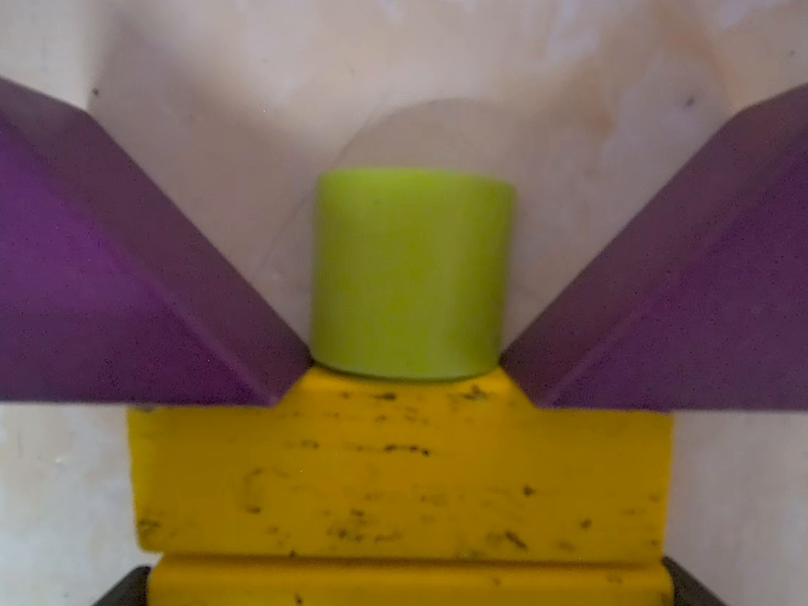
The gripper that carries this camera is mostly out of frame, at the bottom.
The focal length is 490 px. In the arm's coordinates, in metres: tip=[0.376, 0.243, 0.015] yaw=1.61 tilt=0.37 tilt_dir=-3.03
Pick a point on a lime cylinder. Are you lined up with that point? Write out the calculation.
Lime cylinder: at (413, 229)
Going straight down, the gripper lands at: (389, 603)
Gap right in the picture ≈ 0.004 m
Gap up in the picture ≈ 0.066 m
Picture right, in the arm's axes = (cos(yaw), sin(yaw)) = (cos(1.61), sin(1.61)) = (-0.039, 0.999)
Picture up, in the arm's axes = (-sin(yaw), cos(yaw)) = (-0.999, -0.039)
Move = gap right × picture right + gap up × picture up = 0.004 × (-0.039, 0.999) + 0.066 × (-0.999, -0.039) = (-0.066, 0.001) m
New position = tip + move = (0.376, 0.243) + (-0.066, 0.001) = (0.310, 0.244) m
Length of the move = √((-0.066)² + 0.001²) = 0.066 m
Lined up (within 0.02 m)? 0.066 ≥ 0.02, so no
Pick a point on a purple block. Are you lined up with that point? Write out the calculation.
Purple block: at (716, 310)
Going straight down, the gripper lands at: (389, 603)
Gap right in the picture ≈ 0.042 m
Gap up in the picture ≈ 0.055 m
Picture right, in the arm's axes = (cos(yaw), sin(yaw)) = (cos(1.61), sin(1.61)) = (-0.039, 0.999)
Picture up, in the arm's axes = (-sin(yaw), cos(yaw)) = (-0.999, -0.039)
Move = gap right × picture right + gap up × picture up = 0.042 × (-0.039, 0.999) + 0.055 × (-0.999, -0.039) = (-0.057, 0.040) m
New position = tip + move = (0.376, 0.243) + (-0.057, 0.040) = (0.319, 0.283) m
Length of the move = √((-0.057)² + 0.040²) = 0.070 m
Lined up (within 0.02 m)? 0.070 ≥ 0.02, so no
